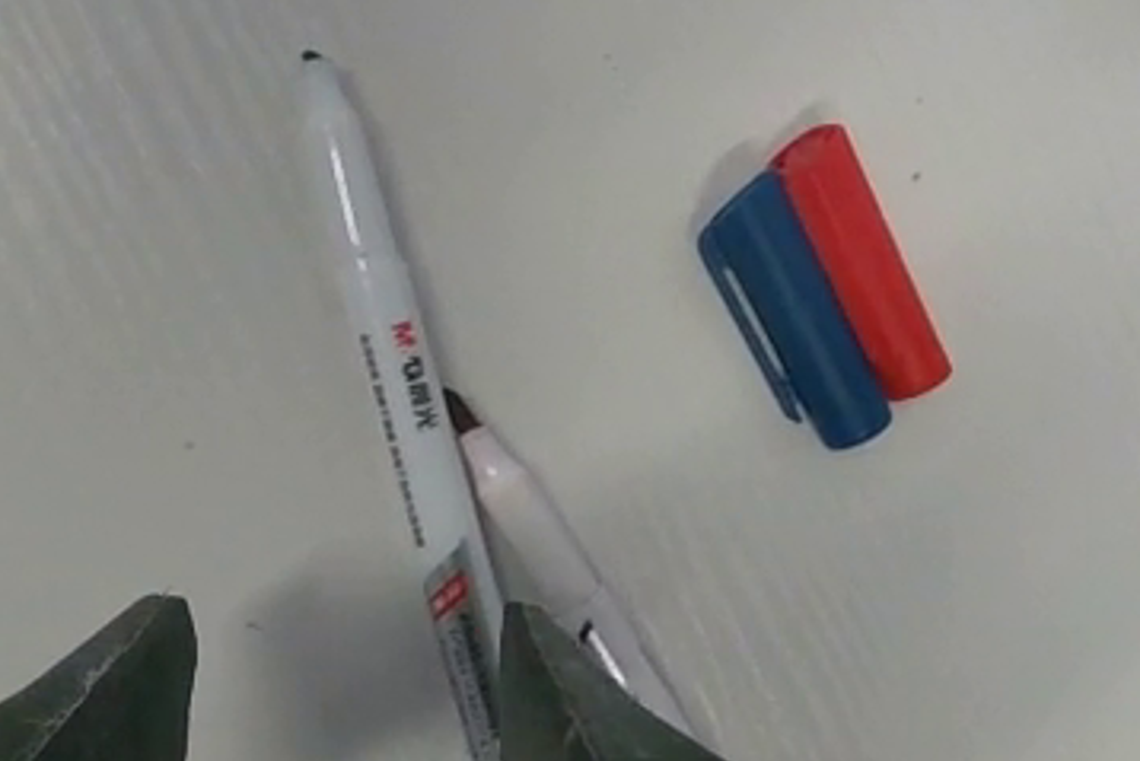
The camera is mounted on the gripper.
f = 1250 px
Looking at this image, is the blue cap at x=756, y=249 too wide for a gripper whose fingers open to 30 mm? Reply YES or NO.

NO

For a robot that picked up the white pen at x=456, y=587, which way would it carry it to reach the blue cap at x=756, y=249, left or right in the frame?

Right

If the blue cap at x=756, y=249 were slid to the white pen at x=456, y=587, which way would it move in the image, down or up?

Down

